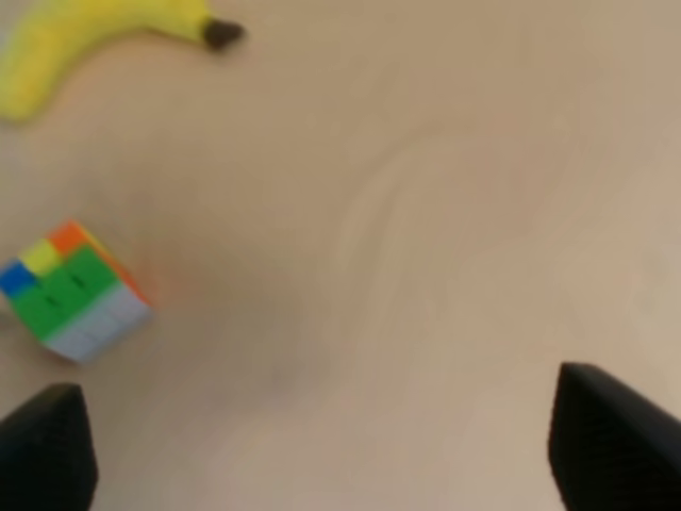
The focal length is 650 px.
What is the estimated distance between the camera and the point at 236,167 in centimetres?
45.4

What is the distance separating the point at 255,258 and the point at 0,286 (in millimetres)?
149

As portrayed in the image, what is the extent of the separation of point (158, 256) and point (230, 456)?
0.14 m

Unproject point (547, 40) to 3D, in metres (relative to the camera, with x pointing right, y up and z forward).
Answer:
(0.147, 0.166, 0.481)

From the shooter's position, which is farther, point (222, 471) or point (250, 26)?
point (250, 26)

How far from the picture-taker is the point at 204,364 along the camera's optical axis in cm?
40.8

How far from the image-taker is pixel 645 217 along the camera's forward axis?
43.2 cm

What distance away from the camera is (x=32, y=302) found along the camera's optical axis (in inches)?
14.73

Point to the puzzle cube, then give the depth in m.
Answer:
(69,293), 0.375 m

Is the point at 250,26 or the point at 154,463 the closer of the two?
the point at 154,463

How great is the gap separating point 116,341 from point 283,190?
14.6 centimetres

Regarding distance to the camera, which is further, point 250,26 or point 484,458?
point 250,26

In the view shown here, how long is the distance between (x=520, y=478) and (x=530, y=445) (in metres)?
0.02

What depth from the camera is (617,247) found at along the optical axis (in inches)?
16.78

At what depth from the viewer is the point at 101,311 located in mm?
384

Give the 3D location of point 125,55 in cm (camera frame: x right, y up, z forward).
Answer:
(-16.4, 15.8, 48.9)

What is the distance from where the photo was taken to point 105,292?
1.232 ft

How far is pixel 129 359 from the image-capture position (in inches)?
16.16
